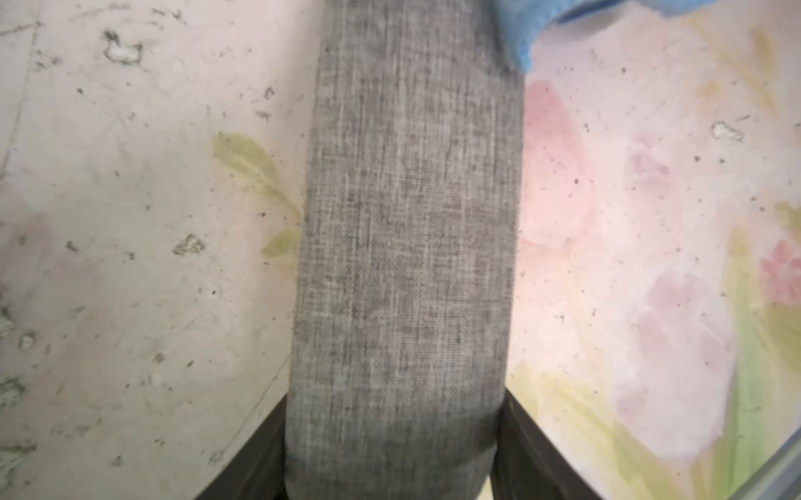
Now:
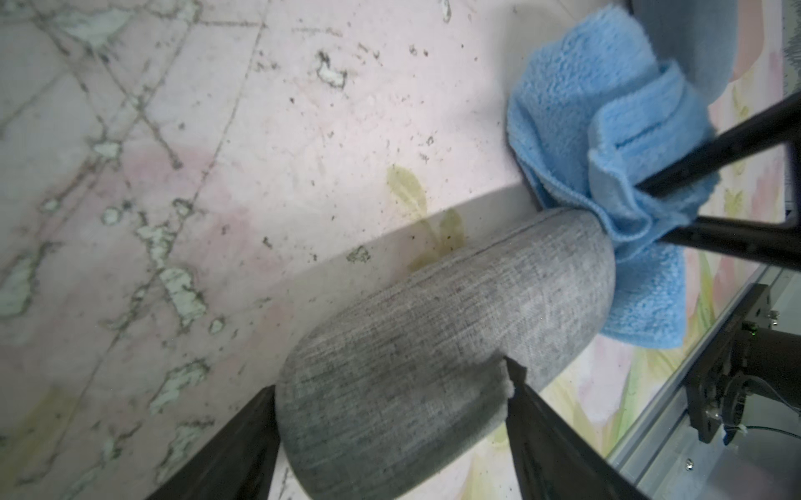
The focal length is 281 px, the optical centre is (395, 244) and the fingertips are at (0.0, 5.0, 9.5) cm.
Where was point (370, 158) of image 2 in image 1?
[186, 131]
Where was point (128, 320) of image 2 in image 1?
out of view
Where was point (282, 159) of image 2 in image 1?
[77, 155]
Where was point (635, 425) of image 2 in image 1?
[769, 469]
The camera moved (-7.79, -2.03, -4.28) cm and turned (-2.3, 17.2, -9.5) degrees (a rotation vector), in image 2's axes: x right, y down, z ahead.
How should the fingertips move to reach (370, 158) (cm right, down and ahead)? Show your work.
Match in image 1: (186, 131)
Lens distortion: small
Corrected for the turn = (186, 131) rotated by (2.3, -17.2, 9.5) degrees = (38, 21)
Disparity in x = 38 - 370 = -332 px
Pixels from centre = 38 - 395 = -357 px
Depth = (focal length × move right - pixels from centre × move ahead) / disparity = (281 × (-7.79) - (-357) × (-4.28)) / (-332) = (-2188.99 - 1527.96) / (-332) = -3716.95 / (-332) = 11.2 cm
Right of the camera ≈ -1.0 cm
Down from the camera ≈ -3.2 cm
Offset = (right, down, depth) - fingertips = (-1.0, -3.2, 11.2) - (0.0, 5.0, 9.5) = (-1.0, -8.2, 1.7) cm
Would the fingertips close on that exact spot? no
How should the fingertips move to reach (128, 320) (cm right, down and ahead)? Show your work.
Match in image 1: out of view, so can't triangulate
Depth ≈ 8.2 cm
Right of the camera = (x - centre x) × depth / focal length = (128 - 395) × 8.2 / 281 = -7.8 cm
Down from the camera = (y - centre y) × depth / focal length = (320 - 244) × 8.2 / 281 = 2.2 cm
Offset = (right, down, depth) - fingertips = (-7.8, 2.2, 8.2) - (0.0, 5.0, 9.5) = (-7.8, -2.8, -1.3) cm
Would the fingertips close on that exact spot? no
